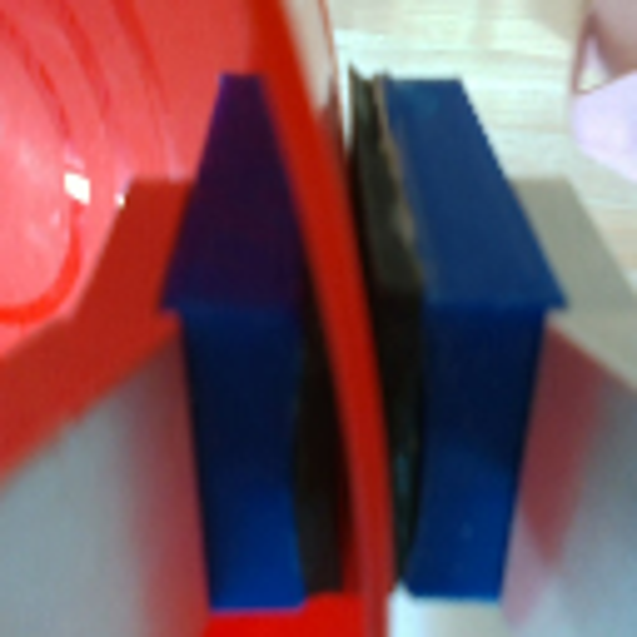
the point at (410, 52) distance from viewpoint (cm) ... 36.8
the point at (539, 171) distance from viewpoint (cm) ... 39.8
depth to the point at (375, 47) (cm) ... 36.2
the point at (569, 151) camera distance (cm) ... 39.0
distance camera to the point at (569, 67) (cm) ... 36.7
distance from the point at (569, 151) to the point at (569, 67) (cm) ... 4.1
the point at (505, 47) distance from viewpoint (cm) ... 36.6
